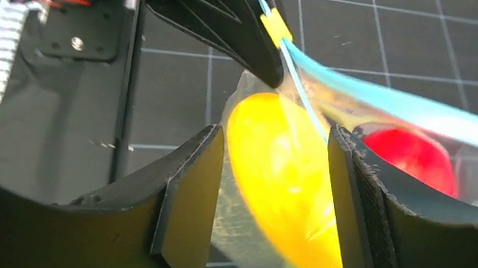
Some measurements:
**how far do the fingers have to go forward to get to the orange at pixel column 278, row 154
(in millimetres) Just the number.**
14

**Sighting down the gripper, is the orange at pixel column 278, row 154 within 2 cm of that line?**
no

